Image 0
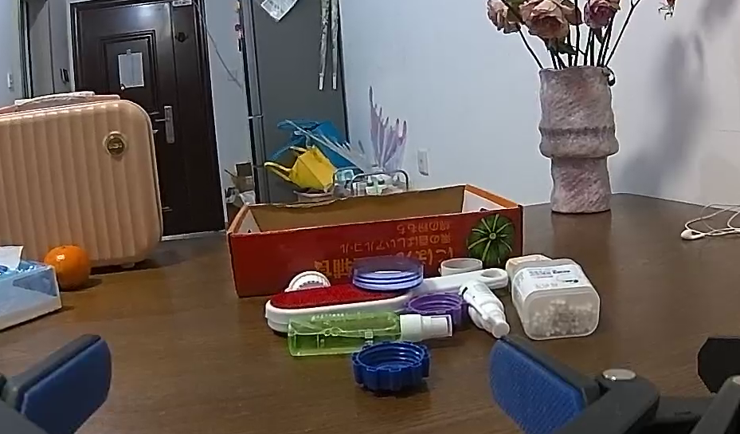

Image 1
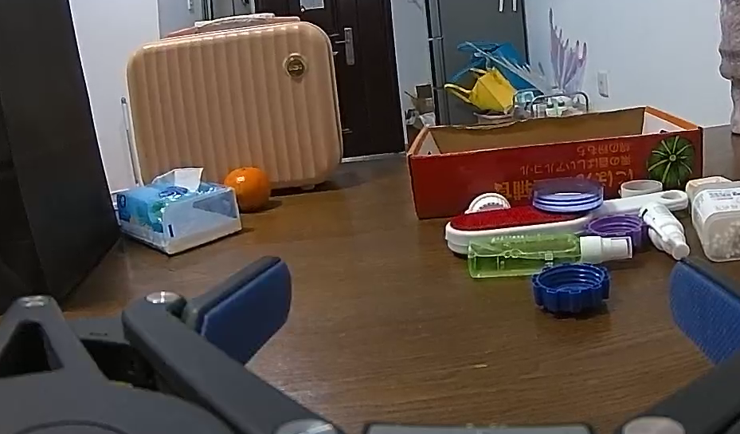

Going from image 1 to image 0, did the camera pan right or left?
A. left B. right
B. right
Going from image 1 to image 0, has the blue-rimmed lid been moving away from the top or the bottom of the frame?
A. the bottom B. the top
B. the top
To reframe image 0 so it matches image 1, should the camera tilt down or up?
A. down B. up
A. down
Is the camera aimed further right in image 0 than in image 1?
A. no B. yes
B. yes
